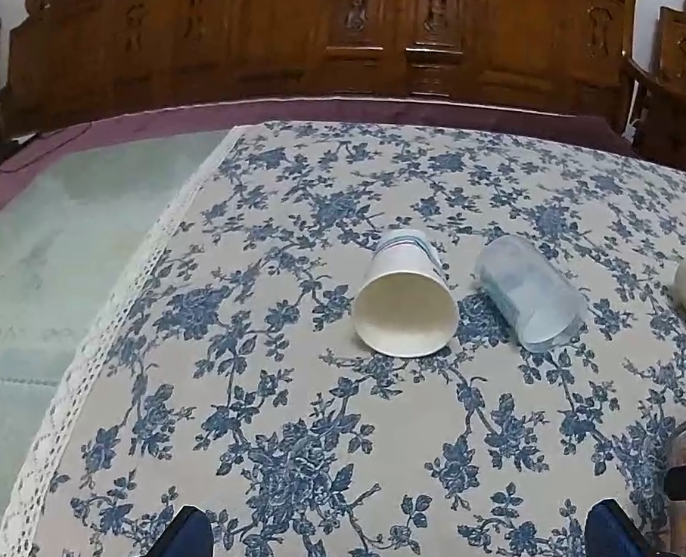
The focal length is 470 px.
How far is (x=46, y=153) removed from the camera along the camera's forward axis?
1.155m

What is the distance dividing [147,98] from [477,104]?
40.29 inches

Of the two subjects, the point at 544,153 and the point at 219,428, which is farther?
the point at 544,153

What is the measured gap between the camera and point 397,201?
0.507m

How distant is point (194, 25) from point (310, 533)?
1.481m

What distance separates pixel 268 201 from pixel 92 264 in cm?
20.5

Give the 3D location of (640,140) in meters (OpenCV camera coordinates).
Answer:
(0.765, -0.413, 1.025)

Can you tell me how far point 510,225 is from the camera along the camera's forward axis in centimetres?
46.8

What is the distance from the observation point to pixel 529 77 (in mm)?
1214

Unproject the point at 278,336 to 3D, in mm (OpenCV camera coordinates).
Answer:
(-48, 42, 342)

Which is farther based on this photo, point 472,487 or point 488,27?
point 488,27

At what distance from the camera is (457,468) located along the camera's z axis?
9.81 inches

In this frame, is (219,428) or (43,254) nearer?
(219,428)

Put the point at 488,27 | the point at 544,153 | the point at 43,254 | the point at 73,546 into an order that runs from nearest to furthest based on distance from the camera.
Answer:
the point at 73,546 → the point at 43,254 → the point at 544,153 → the point at 488,27

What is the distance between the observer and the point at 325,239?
44.5cm

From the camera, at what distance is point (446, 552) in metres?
0.207

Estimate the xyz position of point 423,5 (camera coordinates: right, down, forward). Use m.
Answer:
(0.201, -0.811, 1.177)

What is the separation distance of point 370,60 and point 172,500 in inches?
50.92

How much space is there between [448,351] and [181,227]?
31.5 cm

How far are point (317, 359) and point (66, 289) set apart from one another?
0.290 metres

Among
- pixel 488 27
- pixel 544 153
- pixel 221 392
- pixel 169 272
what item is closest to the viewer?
pixel 221 392

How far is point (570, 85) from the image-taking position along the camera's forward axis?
1201 mm

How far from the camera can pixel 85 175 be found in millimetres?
667
